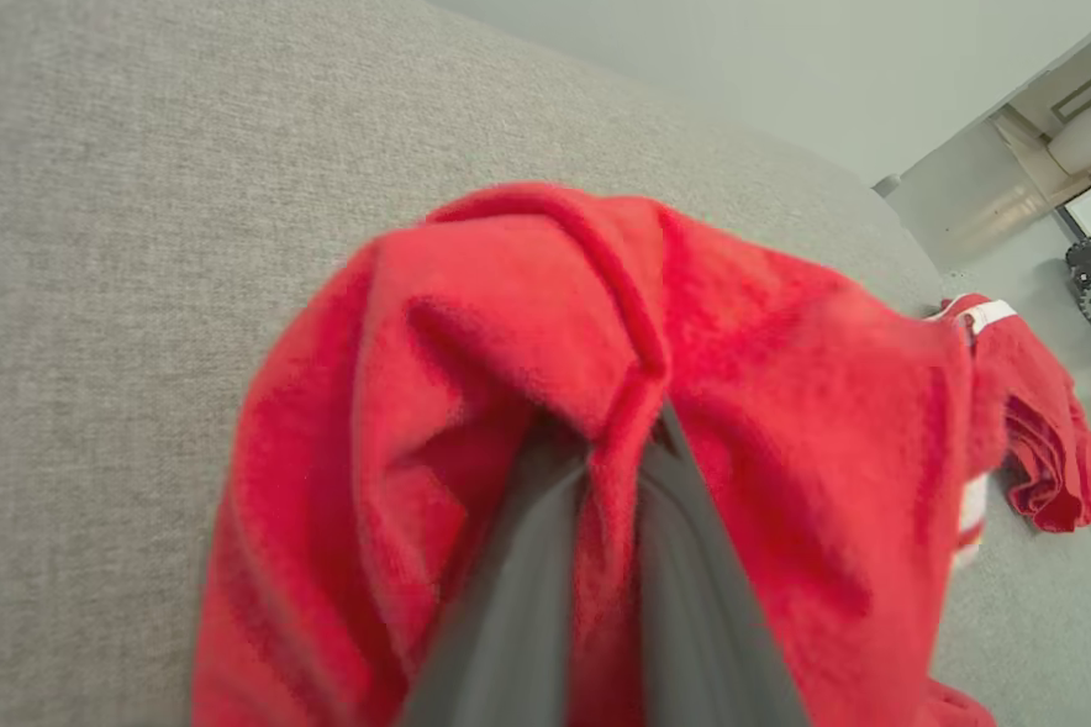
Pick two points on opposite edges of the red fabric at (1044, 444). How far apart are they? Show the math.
True size ~ 12.8 cm
Edges: (992, 322), (1080, 526)
Apparent size = sqrt((1080 - 992)**2 + (526 - 322)**2) = 222 px
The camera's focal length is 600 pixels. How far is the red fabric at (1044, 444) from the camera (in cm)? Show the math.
Distance from the camera = focal length * true size / apparent size = 600 * 12.8 / 222 = 34.6 cm
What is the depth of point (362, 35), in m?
0.234
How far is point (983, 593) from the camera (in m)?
0.282
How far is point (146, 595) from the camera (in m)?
0.108
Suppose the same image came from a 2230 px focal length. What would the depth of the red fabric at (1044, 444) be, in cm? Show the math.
Distance from the camera = focal length * true size / apparent size = 2230 * 12.8 / 222 = 128.6 cm
